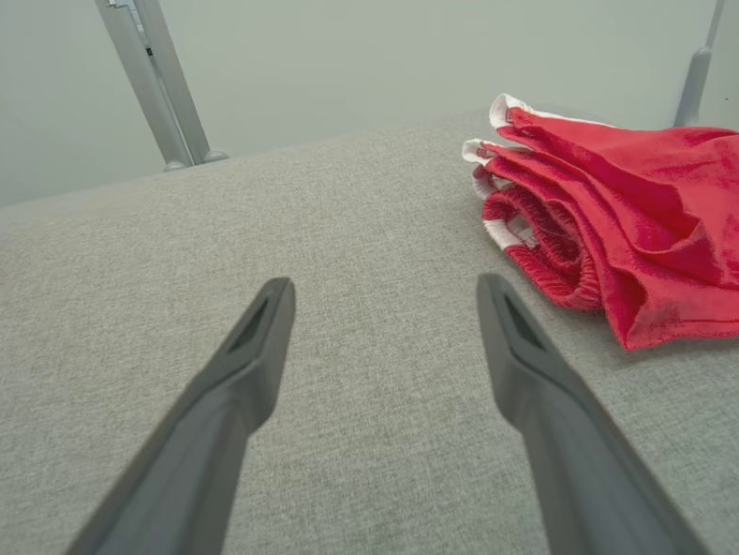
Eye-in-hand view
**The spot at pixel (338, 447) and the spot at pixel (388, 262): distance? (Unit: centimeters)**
The 3D distance between the spot at pixel (338, 447) and the spot at pixel (388, 262) comes to 10.8 cm.

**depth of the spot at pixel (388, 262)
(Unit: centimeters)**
The spot at pixel (388, 262) is at a depth of 25.4 cm.

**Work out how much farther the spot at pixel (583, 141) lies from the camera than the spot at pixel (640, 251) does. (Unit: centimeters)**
The depth gap between the spot at pixel (640, 251) and the farther spot at pixel (583, 141) is 4.7 cm.

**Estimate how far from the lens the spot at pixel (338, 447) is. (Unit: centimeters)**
From the viewpoint of this photo, the spot at pixel (338, 447) is 17.8 cm away.

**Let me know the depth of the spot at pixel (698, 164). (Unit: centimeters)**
From where the picture was taken, the spot at pixel (698, 164) is about 23.8 cm away.

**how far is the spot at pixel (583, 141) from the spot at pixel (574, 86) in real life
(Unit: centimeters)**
The distance of the spot at pixel (574, 86) from the spot at pixel (583, 141) is about 67.7 cm.

